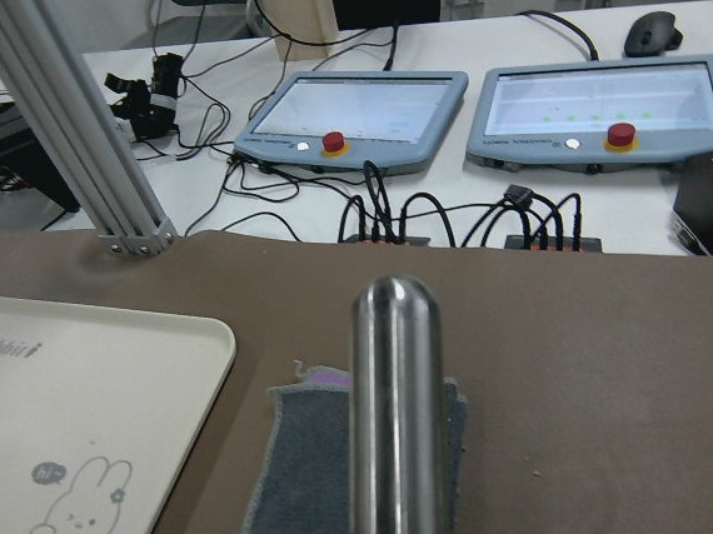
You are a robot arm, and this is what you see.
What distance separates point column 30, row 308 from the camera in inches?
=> 21 inches.
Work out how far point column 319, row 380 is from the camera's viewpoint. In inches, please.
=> 16 inches.
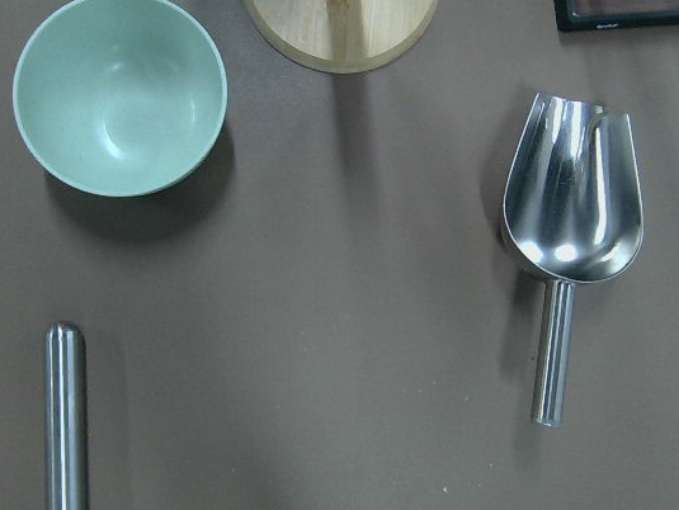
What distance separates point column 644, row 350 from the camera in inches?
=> 17 inches.
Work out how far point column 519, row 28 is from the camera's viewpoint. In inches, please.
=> 18 inches.
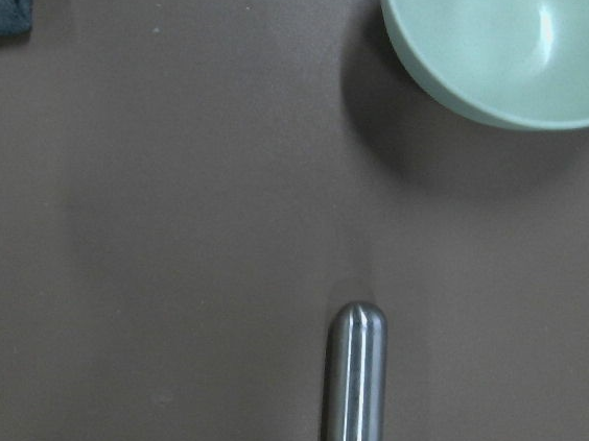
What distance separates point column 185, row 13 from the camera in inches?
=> 9 inches.
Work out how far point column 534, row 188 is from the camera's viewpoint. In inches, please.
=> 10 inches.
